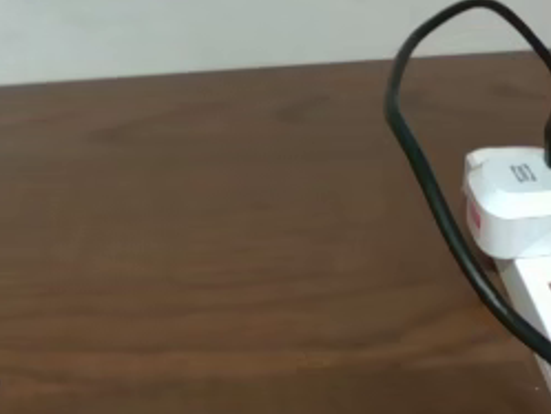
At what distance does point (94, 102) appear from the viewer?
577mm

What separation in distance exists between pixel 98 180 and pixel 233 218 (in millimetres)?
107

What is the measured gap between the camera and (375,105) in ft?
1.738

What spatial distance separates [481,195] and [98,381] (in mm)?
195

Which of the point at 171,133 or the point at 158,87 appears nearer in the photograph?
the point at 171,133

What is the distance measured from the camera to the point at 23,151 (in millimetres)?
519

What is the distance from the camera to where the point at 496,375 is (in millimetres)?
308

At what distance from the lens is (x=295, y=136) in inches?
19.76

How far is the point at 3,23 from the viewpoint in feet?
1.950

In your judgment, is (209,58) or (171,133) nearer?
(171,133)

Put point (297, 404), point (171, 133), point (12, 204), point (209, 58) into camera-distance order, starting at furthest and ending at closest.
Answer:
1. point (209, 58)
2. point (171, 133)
3. point (12, 204)
4. point (297, 404)

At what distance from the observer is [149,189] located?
464 millimetres

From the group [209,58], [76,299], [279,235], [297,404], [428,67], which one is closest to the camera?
[297,404]

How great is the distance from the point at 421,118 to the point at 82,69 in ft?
0.967

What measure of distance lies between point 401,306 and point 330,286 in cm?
3.9

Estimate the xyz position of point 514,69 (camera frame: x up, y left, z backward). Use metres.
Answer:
(0.110, -0.192, -0.559)

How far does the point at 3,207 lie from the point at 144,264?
0.123 meters

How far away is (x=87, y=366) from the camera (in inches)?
13.32

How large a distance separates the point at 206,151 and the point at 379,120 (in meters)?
0.124

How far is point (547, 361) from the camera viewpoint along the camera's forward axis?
0.924ft

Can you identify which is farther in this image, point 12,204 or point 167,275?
point 12,204

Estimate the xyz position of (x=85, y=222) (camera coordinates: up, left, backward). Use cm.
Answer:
(-0.9, 11.3, -43.9)

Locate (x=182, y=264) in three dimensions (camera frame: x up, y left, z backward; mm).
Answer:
(-31, 50, -395)
